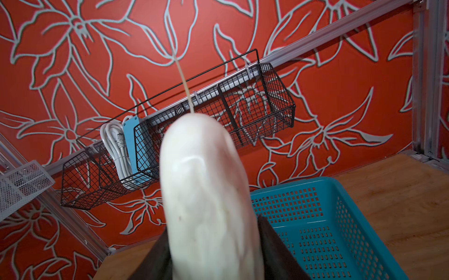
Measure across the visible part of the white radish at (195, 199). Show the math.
Real size ~ 3.9 cm
Endpoints: (163, 204), (249, 193)
Size in pixels = sqrt((249 - 163)**2 + (204 - 193)**2) = 87 px
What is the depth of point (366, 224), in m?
0.270
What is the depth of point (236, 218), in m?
0.064
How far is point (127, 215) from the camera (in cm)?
62.2
